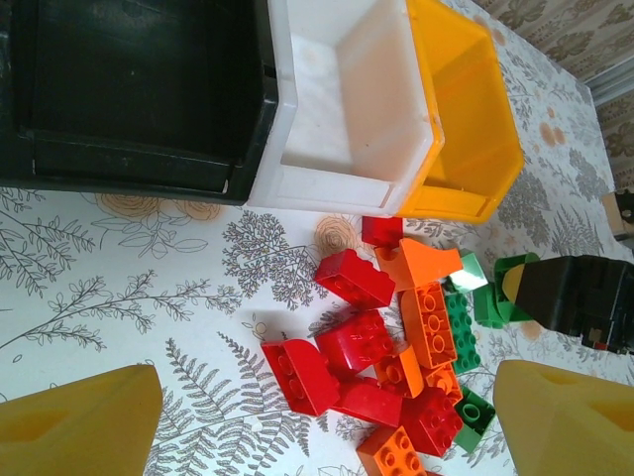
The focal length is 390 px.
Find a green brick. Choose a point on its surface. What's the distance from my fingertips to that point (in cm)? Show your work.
Where the fingertips would meet: at (327, 380), depth ≈ 9.4 cm
Green brick: at (468, 361), depth ≈ 31.1 cm
Forward = object depth - fingertip depth = 31.1 - 9.4 = 21.7 cm
Right of the fingertips ≈ 11.8 cm
Down from the fingertips ≈ 6.5 cm
Distance = √(forward² + right² + down²) = √(21.7² + 11.8² + 6.5²) = 25.5 cm
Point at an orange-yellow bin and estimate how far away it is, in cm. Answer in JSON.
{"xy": [466, 178], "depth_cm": 37.7}
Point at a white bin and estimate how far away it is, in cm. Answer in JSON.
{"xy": [355, 151], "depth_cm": 32.6}
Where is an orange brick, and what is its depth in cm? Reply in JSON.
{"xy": [386, 455], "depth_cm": 24.7}
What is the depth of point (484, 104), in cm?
36.2
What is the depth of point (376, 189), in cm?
27.9
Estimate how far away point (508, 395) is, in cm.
8.7
